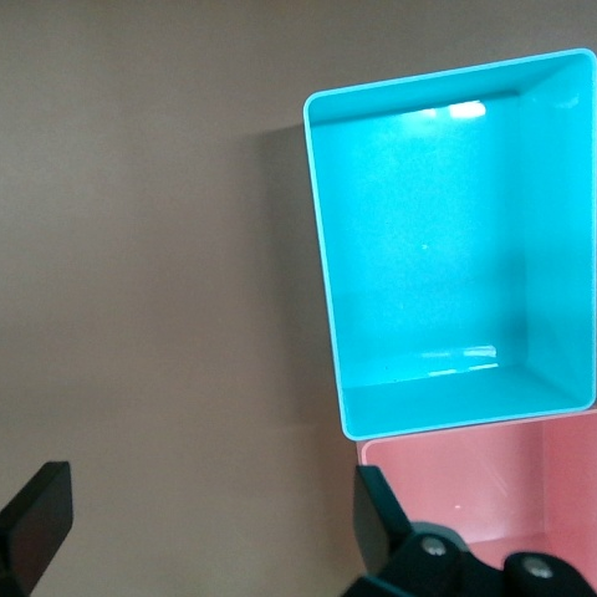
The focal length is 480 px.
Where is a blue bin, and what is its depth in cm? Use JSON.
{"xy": [454, 177], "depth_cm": 50.1}
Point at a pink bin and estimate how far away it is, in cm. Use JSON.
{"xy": [518, 485], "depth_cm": 57.5}
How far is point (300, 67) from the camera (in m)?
0.479
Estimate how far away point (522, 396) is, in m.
0.482
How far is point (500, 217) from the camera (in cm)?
50.8
